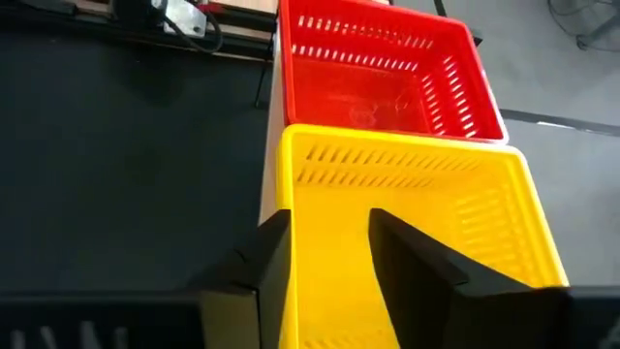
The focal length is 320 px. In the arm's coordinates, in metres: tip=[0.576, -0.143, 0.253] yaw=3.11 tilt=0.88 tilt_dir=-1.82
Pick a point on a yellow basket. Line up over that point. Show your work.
Yellow basket: at (407, 195)
Going straight down, the gripper lands at: (257, 300)
Gap right in the picture ~ 0.086 m
Gap up in the picture ~ 0.060 m
Picture right, in the arm's axes = (cos(yaw), sin(yaw)) = (cos(3.11), sin(3.11)) = (-1.000, 0.032)
Picture up, in the arm's axes = (-sin(yaw), cos(yaw)) = (-0.032, -1.000)
Move = gap right * picture right + gap up * picture up = 0.086 * (-1.000, 0.032) + 0.060 * (-0.032, -1.000) = (-0.088, -0.057) m
Goal = tip + move = (0.576, -0.143) + (-0.088, -0.057) = (0.488, -0.200) m
Length of the move = sqrt((-0.088)**2 + (-0.057)**2) = 0.105 m
Already lined up (within 0.02 m)? 0.105 >= 0.02, so no
